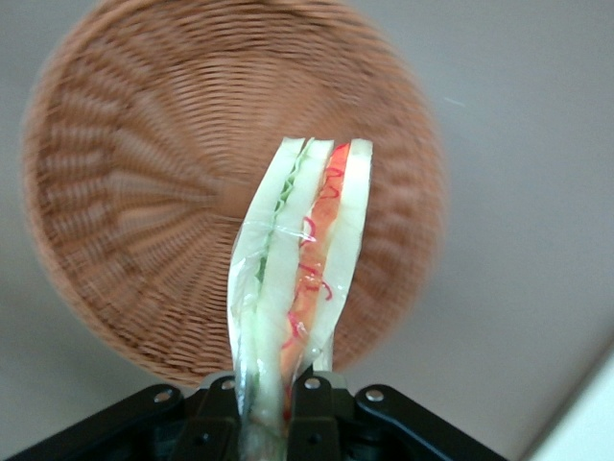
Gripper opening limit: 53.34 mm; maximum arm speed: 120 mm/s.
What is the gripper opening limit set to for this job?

The gripper opening limit is set to 53.34 mm.

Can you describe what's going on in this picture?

A black gripper is holding a sandwich in clear wrapping, with pale bread and green and orange-red fillings. Behind it, a round brown woven basket sits on a plain gray surface.

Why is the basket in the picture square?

The basket isn't square; it's round.

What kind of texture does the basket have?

It has a woven, wicker-like texture with strands running in rings around its center.

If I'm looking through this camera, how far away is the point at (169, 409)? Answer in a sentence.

The distance between the lens and the point at (169, 409) is 10.7 centimetres.

